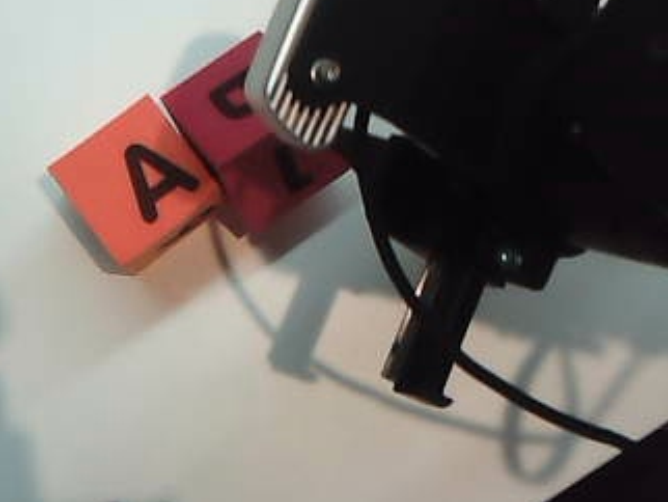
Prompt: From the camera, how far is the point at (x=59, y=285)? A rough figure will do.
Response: 412 mm

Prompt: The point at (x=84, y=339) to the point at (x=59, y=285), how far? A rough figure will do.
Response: 26 mm

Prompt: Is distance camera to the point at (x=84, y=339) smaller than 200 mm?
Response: no

